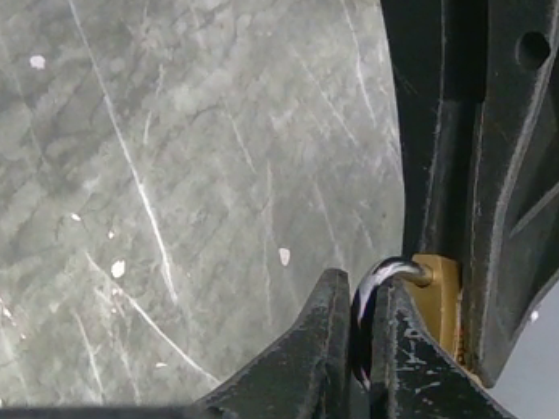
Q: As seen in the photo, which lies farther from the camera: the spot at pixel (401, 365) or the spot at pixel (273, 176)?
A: My answer is the spot at pixel (273, 176).
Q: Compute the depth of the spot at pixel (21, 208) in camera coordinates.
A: The depth is 11.7 inches.
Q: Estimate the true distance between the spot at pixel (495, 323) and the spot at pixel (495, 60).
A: Straight line: 2.5 inches.
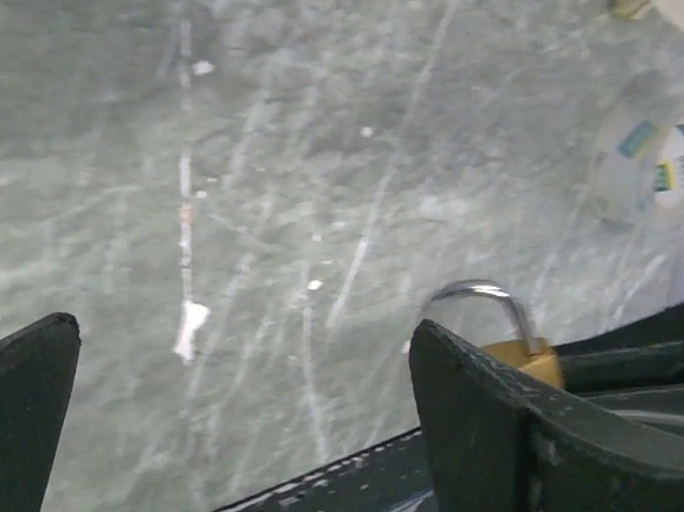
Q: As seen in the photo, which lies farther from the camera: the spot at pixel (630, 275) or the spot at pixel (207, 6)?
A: My answer is the spot at pixel (630, 275).
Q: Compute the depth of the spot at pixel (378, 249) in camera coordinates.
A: The depth is 15.0 inches.
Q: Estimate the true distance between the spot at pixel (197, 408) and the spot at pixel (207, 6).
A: Straight line: 8.2 inches.
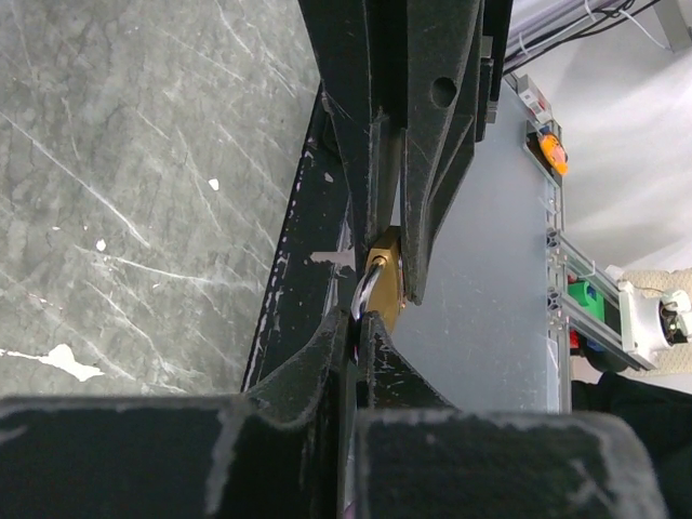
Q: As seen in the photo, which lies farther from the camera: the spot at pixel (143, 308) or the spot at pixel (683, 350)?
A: My answer is the spot at pixel (683, 350).
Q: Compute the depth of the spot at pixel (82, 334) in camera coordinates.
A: The depth is 12.7 inches.
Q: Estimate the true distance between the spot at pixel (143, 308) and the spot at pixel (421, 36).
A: Straight line: 11.5 inches.
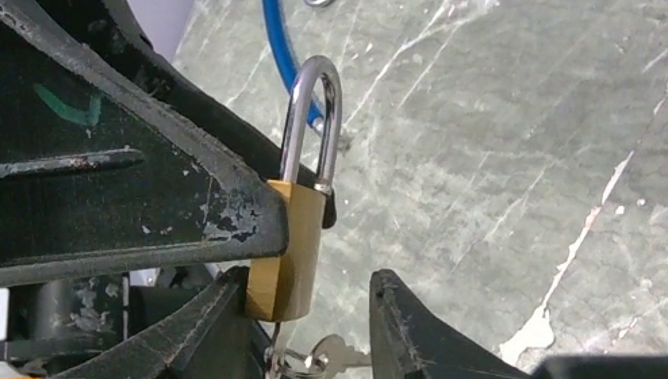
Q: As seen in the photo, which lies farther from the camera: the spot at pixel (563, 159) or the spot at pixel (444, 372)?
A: My answer is the spot at pixel (563, 159).
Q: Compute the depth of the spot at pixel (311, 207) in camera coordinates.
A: The depth is 5.4 inches.
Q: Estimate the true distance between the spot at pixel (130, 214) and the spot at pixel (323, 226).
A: Straight line: 2.0 inches.
